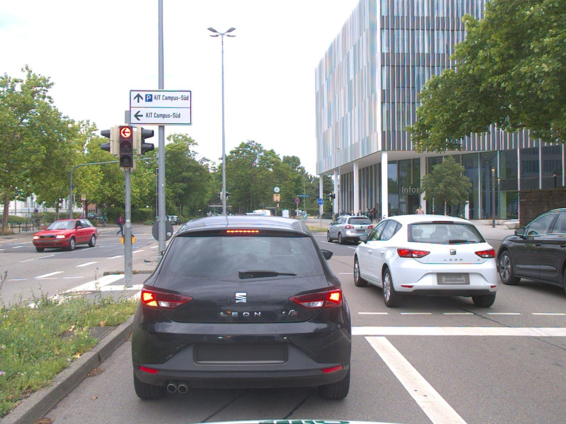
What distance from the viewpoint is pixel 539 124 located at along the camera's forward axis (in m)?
19.8

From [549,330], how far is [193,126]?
1319cm

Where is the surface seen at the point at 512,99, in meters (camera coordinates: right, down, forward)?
(8.21, -3.84, 20.54)

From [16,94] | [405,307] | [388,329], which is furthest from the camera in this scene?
[16,94]

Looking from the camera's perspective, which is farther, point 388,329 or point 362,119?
point 362,119

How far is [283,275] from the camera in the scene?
4.16 m

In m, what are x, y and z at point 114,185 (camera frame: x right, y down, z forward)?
(-20.87, -3.13, 70.59)

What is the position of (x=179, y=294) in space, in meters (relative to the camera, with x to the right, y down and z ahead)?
(-0.74, 0.56, 4.08)

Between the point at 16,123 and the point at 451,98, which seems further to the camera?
the point at 16,123

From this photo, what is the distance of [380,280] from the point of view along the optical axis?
9.96 meters

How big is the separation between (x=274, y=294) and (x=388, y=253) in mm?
5712

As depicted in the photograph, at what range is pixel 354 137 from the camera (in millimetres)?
78389

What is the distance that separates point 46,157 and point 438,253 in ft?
137

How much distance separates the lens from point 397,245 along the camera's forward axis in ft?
30.2

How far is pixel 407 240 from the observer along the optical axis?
884 centimetres

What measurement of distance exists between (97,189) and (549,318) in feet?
215

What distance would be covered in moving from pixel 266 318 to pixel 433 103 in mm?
19733

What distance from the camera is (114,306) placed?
8.24 m

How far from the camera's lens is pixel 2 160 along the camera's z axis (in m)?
41.7

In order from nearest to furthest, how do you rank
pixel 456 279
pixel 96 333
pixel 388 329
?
pixel 96 333 < pixel 388 329 < pixel 456 279

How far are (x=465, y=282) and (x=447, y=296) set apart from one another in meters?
0.32

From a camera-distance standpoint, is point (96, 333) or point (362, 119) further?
point (362, 119)

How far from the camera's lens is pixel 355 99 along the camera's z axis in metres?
77.4
